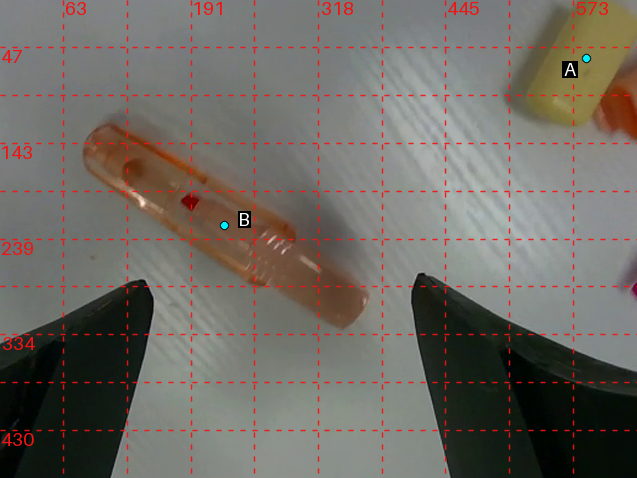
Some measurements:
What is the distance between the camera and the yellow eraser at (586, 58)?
160 millimeters
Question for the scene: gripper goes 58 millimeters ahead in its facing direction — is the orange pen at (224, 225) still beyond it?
No
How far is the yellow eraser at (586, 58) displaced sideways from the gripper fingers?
101 millimeters right
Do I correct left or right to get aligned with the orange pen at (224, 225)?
Left
